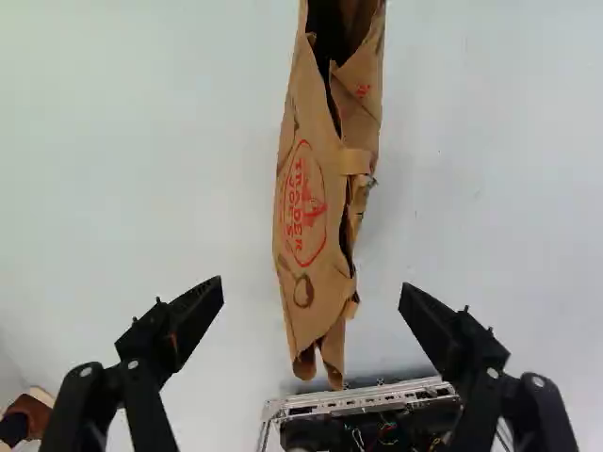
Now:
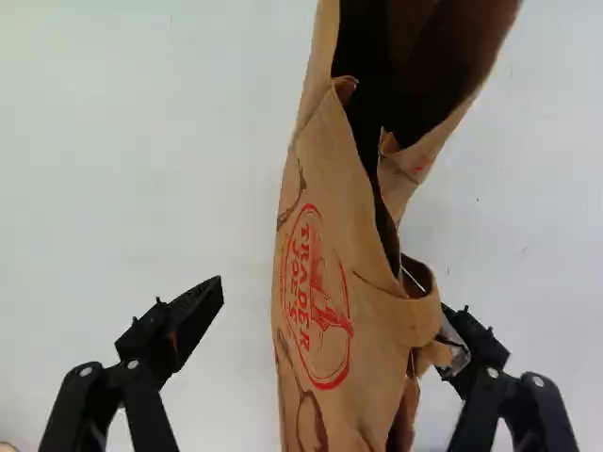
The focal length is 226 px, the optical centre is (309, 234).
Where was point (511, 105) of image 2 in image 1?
[465, 70]
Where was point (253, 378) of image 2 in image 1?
[258, 307]
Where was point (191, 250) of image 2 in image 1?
[204, 198]
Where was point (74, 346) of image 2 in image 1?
[102, 286]
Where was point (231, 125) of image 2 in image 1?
[236, 88]
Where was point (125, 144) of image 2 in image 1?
[146, 105]
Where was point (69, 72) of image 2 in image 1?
[94, 42]
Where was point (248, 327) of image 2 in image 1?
[252, 263]
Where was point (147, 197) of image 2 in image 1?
[165, 151]
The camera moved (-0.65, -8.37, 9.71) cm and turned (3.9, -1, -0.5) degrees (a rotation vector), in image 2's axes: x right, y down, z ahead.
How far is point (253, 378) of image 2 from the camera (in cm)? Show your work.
Same point in image 1: (258, 307)
Lens distortion: small
Without the rotation = (258, 307) rotated by (-3.9, 1, 0.5) degrees = (260, 324)
Parallax in y = 324 − 378 = -54 px
Pixels from centre = 324 − 234 = 90 px
Depth = (focal length × move down − pixels from centre × move ahead) ÷ parallax = (226 × (-8.37) − 90 × 9.71) ÷ (-54) = (-1891.62 − 873.9) ÷ (-54) = -2765.52 ÷ (-54) = 51.2 cm
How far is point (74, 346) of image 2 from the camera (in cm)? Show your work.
Same point in image 1: (102, 286)
Lens distortion: too large to triangulate
Depth by eye ≈ 52.3 cm
